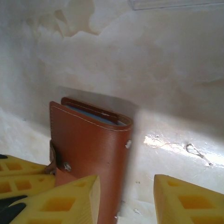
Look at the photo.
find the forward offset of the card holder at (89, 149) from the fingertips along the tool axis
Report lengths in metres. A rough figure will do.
Approximately 0.04 m

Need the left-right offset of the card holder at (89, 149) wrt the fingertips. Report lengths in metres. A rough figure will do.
0.03 m to the left

